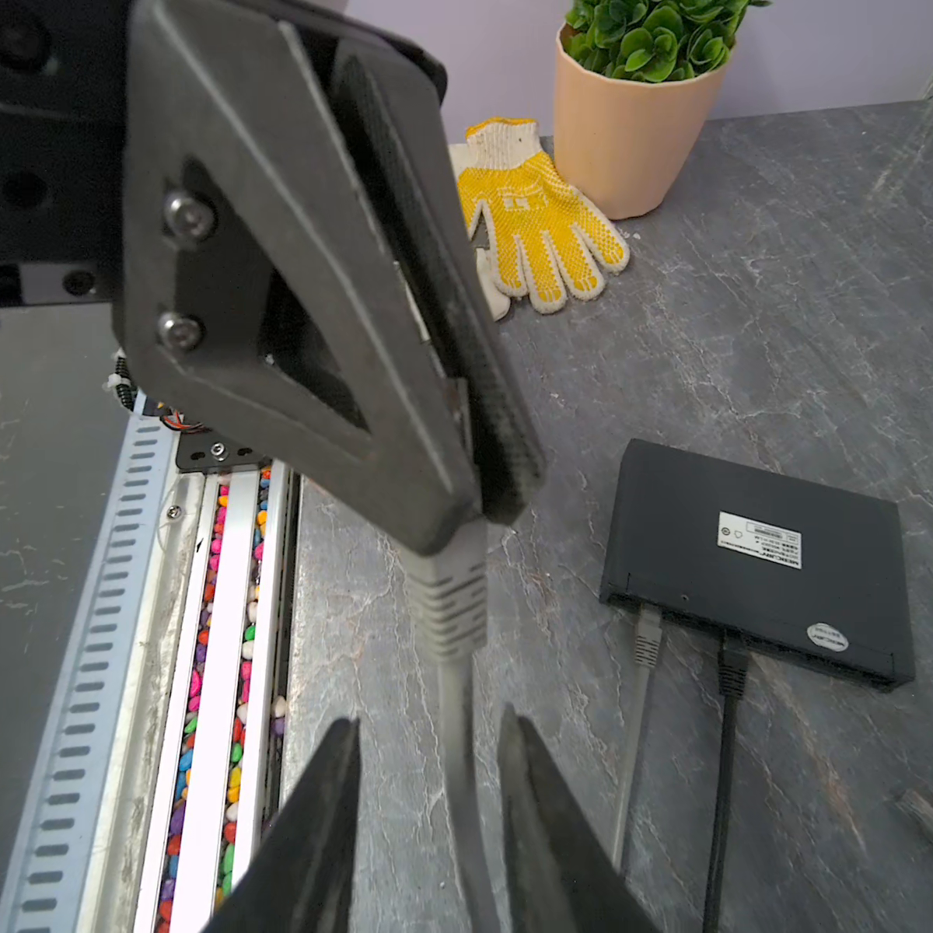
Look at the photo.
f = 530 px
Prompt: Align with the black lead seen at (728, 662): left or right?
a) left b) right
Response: b) right

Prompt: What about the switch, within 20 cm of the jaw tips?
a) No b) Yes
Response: a) No

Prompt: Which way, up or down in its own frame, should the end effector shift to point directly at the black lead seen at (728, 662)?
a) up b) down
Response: b) down

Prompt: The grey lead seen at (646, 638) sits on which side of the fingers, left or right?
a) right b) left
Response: a) right

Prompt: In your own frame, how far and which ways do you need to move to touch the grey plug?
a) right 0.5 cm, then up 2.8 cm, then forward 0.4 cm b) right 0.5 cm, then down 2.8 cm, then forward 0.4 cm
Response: a) right 0.5 cm, then up 2.8 cm, then forward 0.4 cm

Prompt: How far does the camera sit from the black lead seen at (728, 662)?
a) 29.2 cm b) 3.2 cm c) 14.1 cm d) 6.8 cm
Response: a) 29.2 cm

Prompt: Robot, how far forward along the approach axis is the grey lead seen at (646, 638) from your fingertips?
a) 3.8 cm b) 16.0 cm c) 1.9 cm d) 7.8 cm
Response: b) 16.0 cm

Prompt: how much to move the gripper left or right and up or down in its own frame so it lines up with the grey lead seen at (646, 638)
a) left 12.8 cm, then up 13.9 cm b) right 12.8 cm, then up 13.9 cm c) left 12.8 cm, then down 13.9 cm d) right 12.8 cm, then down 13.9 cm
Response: d) right 12.8 cm, then down 13.9 cm

